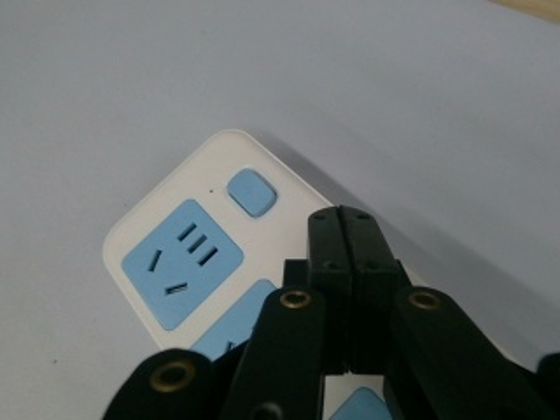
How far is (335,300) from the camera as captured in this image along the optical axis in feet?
0.249

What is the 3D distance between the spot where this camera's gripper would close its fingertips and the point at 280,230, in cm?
1.8

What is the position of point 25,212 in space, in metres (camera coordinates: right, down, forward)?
(-0.129, 0.001, 0.199)

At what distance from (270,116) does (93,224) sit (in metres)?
0.097

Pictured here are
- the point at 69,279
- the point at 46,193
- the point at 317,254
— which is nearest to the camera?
the point at 317,254

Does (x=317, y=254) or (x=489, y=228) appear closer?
(x=317, y=254)

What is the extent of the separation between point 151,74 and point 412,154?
0.148m

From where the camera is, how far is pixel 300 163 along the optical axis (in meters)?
0.165

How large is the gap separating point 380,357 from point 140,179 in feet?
0.478

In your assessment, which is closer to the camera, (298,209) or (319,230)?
(319,230)

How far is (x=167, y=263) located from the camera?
0.425ft

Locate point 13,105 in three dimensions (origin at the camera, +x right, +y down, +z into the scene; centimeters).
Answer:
(-16.1, -6.3, 23.7)

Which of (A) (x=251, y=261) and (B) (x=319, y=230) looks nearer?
(B) (x=319, y=230)

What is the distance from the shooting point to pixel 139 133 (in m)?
0.198

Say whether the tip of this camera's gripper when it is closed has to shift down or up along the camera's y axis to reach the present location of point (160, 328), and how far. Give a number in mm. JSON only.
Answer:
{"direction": "down", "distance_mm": 31}

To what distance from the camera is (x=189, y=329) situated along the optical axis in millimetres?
118

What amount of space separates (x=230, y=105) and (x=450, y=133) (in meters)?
0.103

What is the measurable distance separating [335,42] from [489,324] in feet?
0.465

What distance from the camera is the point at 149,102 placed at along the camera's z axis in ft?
0.671

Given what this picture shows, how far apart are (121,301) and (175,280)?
51 millimetres

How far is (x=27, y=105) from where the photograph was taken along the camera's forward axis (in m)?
0.233

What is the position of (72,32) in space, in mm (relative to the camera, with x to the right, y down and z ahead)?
(-133, -115, 250)

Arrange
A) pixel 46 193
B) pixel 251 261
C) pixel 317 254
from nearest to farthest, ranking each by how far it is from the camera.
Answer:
pixel 317 254 < pixel 251 261 < pixel 46 193

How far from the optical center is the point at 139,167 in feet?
0.620

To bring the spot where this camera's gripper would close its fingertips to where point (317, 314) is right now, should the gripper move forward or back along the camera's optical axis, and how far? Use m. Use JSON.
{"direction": "back", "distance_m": 0.045}

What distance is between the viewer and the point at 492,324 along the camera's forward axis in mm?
122

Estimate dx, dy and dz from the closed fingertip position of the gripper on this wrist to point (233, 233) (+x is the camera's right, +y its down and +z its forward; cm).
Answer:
(-3.0, 0.1, 1.5)
